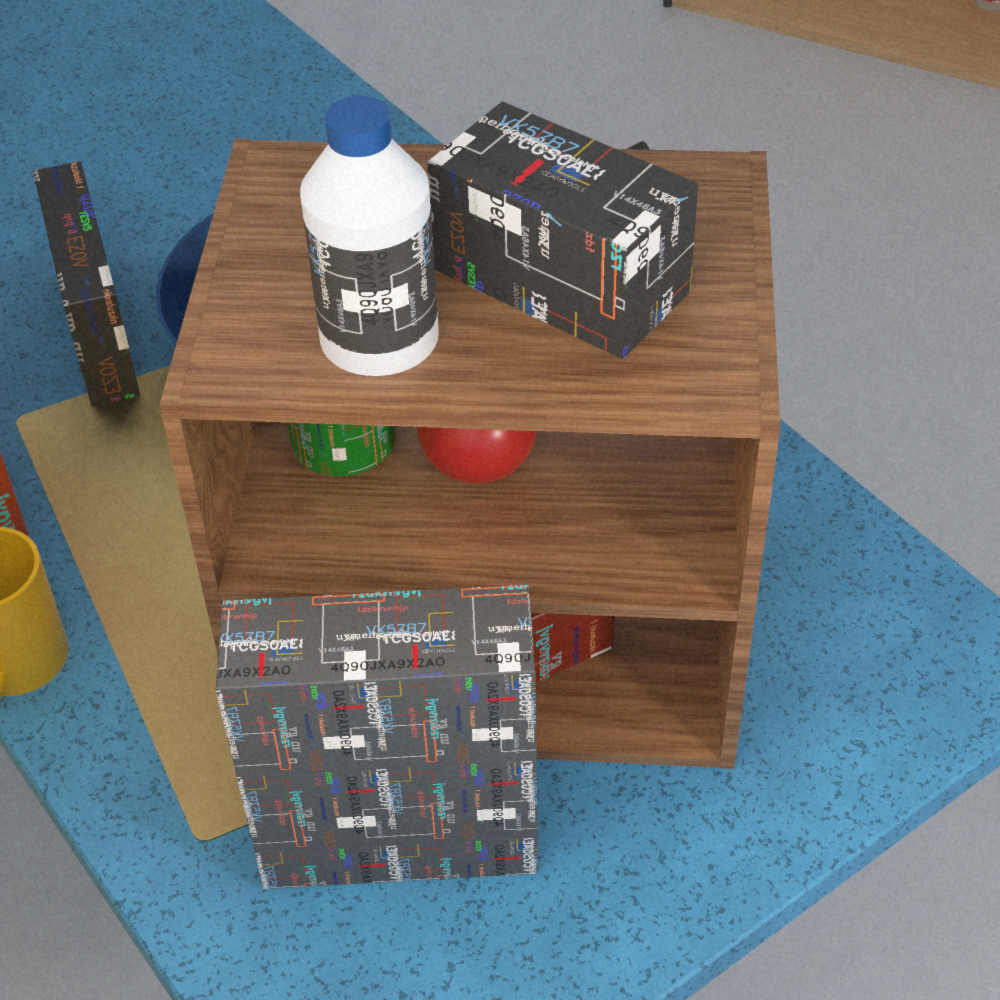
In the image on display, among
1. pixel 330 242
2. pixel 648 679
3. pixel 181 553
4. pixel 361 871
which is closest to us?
pixel 330 242

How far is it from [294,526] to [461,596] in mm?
142

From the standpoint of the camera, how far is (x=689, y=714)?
1.10 meters

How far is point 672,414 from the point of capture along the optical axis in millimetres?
868

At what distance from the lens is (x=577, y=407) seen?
0.87m

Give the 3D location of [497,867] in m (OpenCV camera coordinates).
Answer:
(-0.001, 0.215, 1.028)

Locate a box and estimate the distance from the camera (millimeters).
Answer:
(383, 733), 922 millimeters

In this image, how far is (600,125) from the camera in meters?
2.54

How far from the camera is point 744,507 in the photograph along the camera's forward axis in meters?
0.95

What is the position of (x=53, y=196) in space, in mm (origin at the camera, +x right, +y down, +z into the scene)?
(-334, -227, 1317)

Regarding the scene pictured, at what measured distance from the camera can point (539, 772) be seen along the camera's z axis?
1.08 m

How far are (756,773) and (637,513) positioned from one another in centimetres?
18.9

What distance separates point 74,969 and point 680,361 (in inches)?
41.25

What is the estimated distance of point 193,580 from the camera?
1.19 meters

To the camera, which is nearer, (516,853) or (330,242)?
(330,242)

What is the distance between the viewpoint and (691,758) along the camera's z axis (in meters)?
1.08

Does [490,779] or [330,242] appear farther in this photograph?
[490,779]

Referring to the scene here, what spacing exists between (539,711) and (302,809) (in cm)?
19.1
